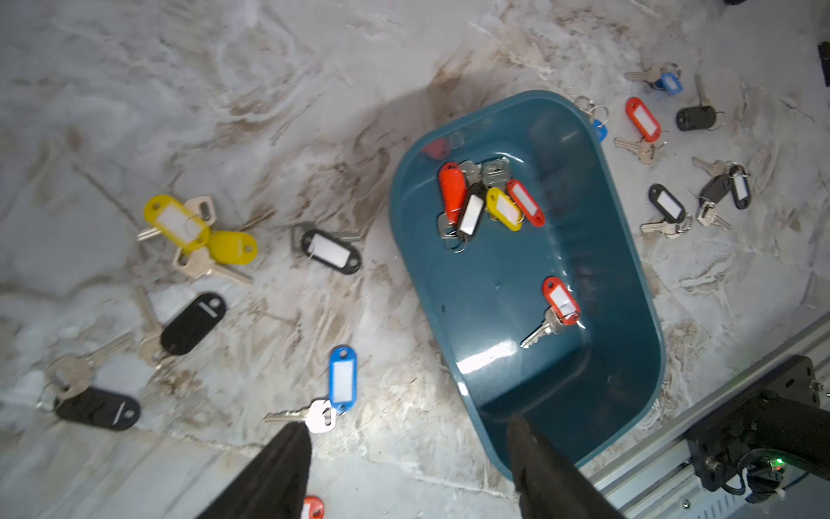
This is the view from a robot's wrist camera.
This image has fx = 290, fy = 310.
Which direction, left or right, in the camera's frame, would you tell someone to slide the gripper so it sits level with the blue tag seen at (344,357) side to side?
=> Left
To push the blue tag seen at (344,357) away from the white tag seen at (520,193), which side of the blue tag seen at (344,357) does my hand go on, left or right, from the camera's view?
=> Right
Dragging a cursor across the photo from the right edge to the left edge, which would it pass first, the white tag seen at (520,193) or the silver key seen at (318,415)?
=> The white tag
